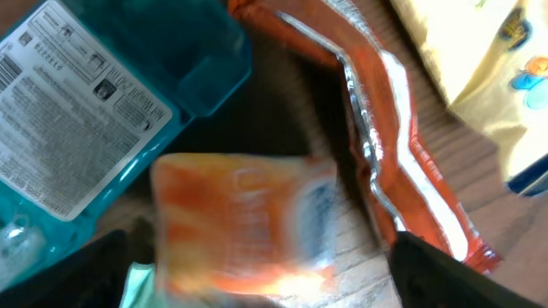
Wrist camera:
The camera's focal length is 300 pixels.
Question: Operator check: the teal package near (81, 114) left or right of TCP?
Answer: Going by the photo, left.

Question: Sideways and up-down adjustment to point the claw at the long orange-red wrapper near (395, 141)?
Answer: The offset is 0.054 m right and 0.021 m up.

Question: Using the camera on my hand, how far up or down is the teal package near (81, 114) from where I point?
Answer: A correction of 0.036 m up.

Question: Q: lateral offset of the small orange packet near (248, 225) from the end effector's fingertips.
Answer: It comes to 0.003 m left.

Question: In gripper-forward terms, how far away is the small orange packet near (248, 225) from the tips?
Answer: Roughly 0.014 m.

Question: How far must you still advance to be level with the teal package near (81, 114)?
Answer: The teal package near (81, 114) is 0.025 m ahead.

